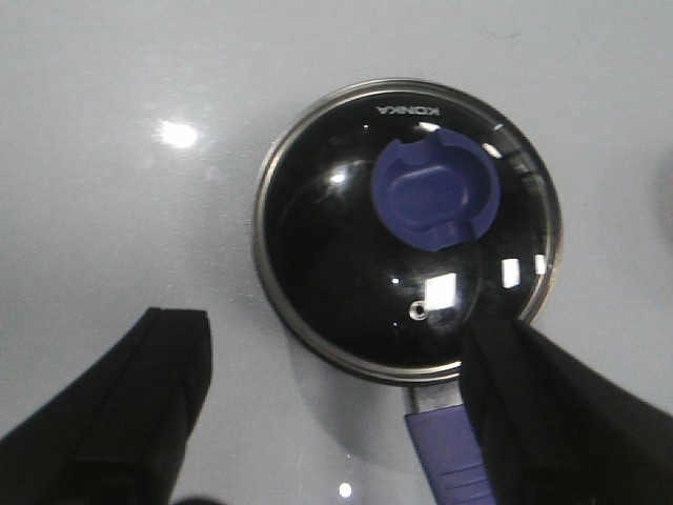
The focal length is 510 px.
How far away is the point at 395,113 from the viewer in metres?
0.307

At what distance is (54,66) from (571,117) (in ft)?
1.316

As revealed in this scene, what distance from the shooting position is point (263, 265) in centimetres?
26.6

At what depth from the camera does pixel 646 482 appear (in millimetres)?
68

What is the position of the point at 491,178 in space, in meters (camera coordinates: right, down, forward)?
(0.071, -0.023, 0.238)

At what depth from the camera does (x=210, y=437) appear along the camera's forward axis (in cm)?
32.7

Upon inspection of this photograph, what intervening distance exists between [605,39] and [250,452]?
431 millimetres

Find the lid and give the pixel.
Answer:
[347,285]

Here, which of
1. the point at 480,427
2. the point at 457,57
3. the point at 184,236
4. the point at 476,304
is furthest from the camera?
the point at 457,57

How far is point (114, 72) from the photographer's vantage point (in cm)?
39.1

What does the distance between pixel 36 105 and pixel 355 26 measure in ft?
0.819

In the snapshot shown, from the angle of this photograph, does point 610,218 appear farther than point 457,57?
No

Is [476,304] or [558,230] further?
[558,230]

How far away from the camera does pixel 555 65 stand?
431 mm

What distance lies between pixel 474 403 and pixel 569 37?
0.427 meters

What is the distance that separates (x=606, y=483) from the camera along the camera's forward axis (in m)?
0.073

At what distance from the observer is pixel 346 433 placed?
0.336 meters

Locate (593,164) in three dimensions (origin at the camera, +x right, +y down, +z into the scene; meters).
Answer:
(0.200, -0.050, 0.407)
